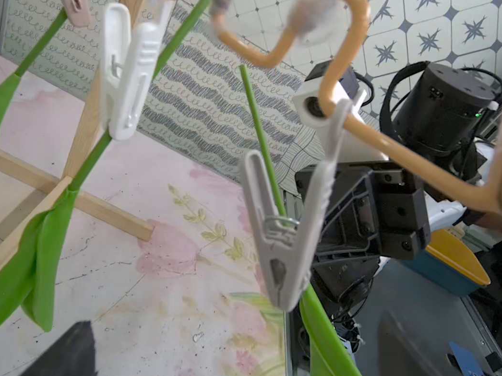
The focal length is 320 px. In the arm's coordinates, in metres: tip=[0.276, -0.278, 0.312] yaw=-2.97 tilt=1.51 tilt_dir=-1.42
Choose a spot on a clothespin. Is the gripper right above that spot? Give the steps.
Clothespin: pixel (290, 237)
Spot straight below the gripper: below the image
Error right in the image ≈ 0.012 m
Error up in the image ≈ 0.026 m
Image right, in the arm's axes = (cos(yaw), sin(yaw)) = (cos(-2.97), sin(-2.97)) = (-0.985, -0.171)
Image up, in the arm's axes = (-sin(yaw), cos(yaw)) = (0.171, -0.985)
Move = error right · image right + error up · image up = 0.012 · (-0.985, -0.171) + 0.026 · (0.171, -0.985) = (-0.007, -0.028) m
Target = tip + move = (0.276, -0.278) + (-0.007, -0.028) = (0.269, -0.306) m
Distance to move = √((-0.007)² + (-0.028)²) = 0.029 m
Lined up (within 0.02 m)? 0.029 ≥ 0.02, so no
